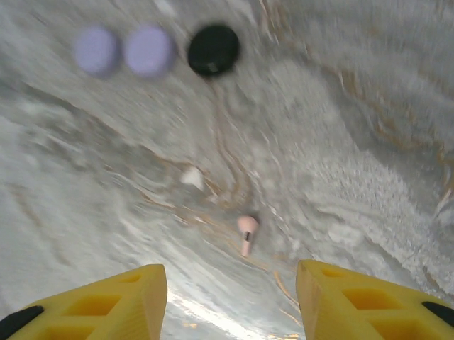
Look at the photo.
The correct sideways move for the gripper to line up with the black round disc is to the left.
The correct sideways move for the gripper to line up with the pale pink earbud is to the right.
The way the black round disc must go, vertically in the frame, to land at the pale pink earbud is down.
